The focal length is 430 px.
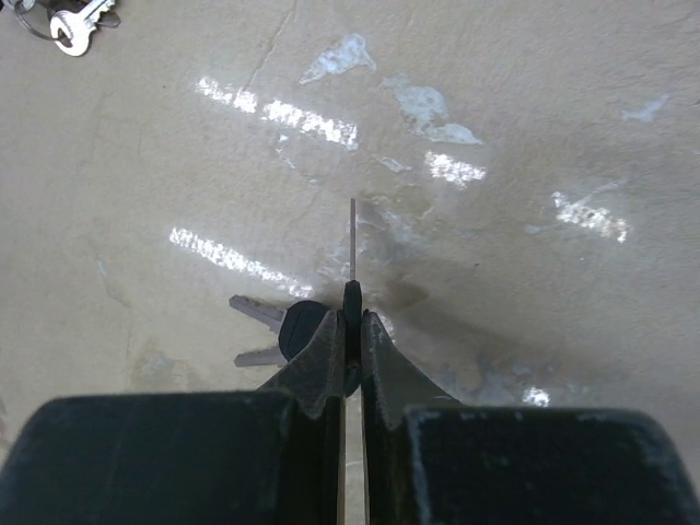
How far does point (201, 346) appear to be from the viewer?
209 mm

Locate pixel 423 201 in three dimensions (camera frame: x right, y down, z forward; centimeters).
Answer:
(2.5, -2.6, 16.6)

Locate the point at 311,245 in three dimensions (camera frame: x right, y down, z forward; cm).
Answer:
(-2.0, -1.0, 18.3)

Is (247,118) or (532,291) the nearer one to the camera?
(532,291)

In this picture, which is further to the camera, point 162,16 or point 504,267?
point 162,16

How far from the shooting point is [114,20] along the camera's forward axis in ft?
0.638

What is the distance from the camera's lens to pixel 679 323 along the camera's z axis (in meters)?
0.146

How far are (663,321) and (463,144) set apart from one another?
0.305ft

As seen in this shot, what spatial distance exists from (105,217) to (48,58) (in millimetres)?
83

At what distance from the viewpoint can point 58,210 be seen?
8.84 inches

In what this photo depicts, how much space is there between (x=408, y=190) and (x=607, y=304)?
83 mm

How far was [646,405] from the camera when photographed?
15.3 cm

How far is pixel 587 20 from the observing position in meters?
0.140

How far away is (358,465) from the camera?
7.59 inches

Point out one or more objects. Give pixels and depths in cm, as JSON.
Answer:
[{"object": "key blade", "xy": [352, 235], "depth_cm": 17.6}, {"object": "silver key", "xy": [74, 26], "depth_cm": 19.7}]

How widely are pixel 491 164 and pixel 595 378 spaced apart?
0.087 m

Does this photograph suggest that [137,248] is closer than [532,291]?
No

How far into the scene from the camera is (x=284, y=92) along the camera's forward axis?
6.93 inches
